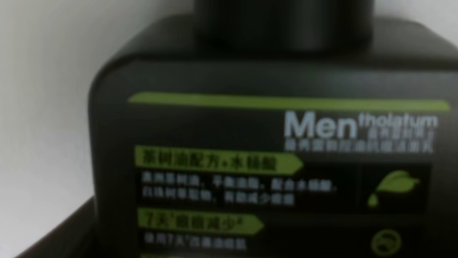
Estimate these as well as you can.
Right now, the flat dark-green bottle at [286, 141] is 56 millimeters from the gripper tips.
